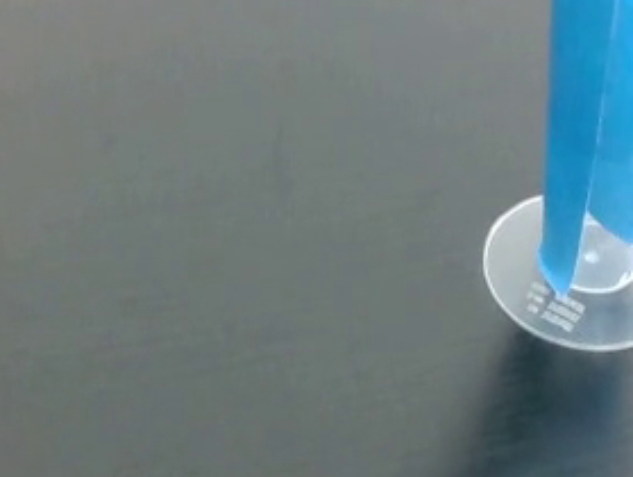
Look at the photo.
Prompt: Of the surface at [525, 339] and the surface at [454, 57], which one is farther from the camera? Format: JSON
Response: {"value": "surface at [454, 57]"}

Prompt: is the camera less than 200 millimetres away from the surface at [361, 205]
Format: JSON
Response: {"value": false}

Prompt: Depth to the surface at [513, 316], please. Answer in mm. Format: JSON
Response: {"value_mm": 343}

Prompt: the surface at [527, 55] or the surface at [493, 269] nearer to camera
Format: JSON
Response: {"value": "surface at [493, 269]"}

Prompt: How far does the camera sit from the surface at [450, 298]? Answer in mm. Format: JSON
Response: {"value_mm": 347}

